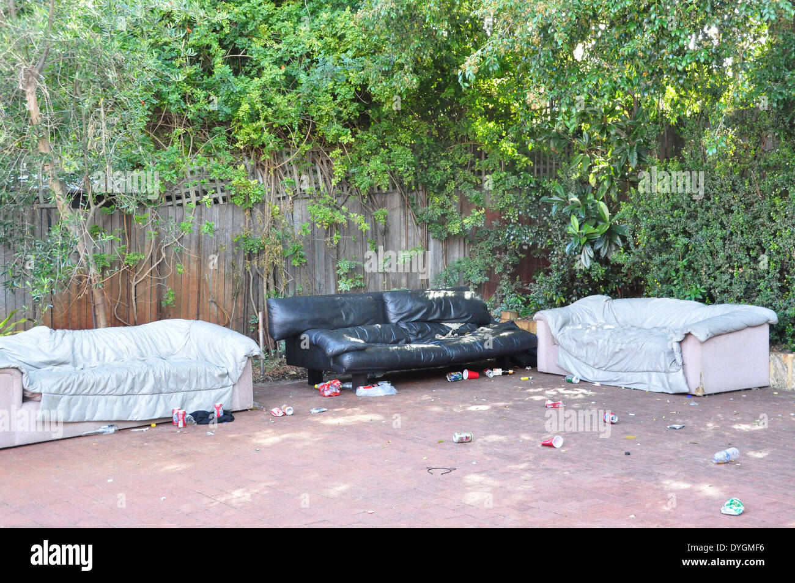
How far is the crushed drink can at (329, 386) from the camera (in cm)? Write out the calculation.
Opposite edges: (318, 392), (341, 385)
Physical size ≈ 24.1 cm
Apparent size = √((341 - 318)² + (392 - 385)²) = 24 px
Focal length ≈ 740 px
Depth = focal length × physical size / apparent size = 740 × 24.1 / 24 = 743.1 cm
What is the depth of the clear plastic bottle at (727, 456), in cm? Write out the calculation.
Opposite edges: (712, 461), (739, 451)
Physical size ≈ 19.0 cm
Apparent size = √((739 - 712)² + (461 - 451)²) = 29 px
Depth = focal length × physical size / apparent size = 740 × 19.0 / 29 = 484.8 cm
